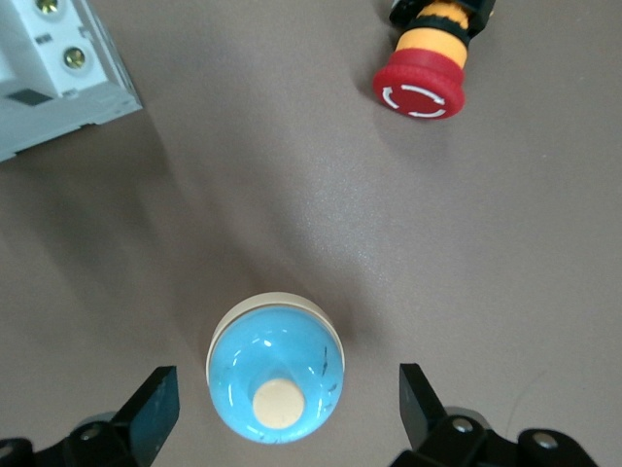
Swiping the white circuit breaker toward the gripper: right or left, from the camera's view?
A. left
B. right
B
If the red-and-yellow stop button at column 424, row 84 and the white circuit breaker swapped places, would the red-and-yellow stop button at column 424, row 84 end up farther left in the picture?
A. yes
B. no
A
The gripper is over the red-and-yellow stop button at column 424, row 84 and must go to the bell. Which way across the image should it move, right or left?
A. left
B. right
A
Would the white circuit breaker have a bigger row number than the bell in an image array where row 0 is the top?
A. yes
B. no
B
